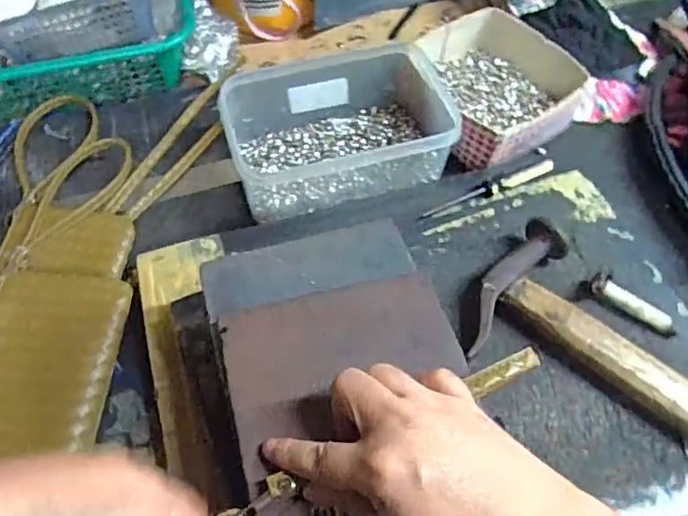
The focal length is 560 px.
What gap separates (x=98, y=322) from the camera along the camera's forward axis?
1.444 feet

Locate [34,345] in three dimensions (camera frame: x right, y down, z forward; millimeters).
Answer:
(-240, 68, 416)

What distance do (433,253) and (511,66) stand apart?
0.828ft

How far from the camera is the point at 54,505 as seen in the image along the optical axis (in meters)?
0.178

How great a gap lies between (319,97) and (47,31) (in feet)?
0.865

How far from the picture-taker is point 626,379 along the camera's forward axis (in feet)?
1.312

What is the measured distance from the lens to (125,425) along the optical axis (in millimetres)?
406

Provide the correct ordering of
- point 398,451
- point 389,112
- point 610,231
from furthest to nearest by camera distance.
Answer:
1. point 389,112
2. point 610,231
3. point 398,451

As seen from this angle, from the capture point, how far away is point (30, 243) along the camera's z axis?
1.472ft

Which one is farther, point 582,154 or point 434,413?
point 582,154

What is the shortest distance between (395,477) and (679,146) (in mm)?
472

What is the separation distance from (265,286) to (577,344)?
8.93 inches

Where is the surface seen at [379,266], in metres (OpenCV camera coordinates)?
(0.023, 0.006, 0.383)

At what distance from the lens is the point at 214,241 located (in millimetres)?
469

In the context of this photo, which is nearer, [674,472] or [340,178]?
[674,472]

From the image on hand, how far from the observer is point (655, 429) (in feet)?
1.318

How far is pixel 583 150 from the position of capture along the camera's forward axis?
1.897 feet

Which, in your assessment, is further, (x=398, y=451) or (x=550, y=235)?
(x=550, y=235)

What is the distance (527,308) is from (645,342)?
3.90 inches

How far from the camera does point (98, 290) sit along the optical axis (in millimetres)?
453

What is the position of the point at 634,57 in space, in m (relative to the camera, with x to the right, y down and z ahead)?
(0.312, -0.216, 0.630)

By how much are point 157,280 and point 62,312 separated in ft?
0.265

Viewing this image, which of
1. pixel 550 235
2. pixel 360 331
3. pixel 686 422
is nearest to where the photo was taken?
pixel 360 331
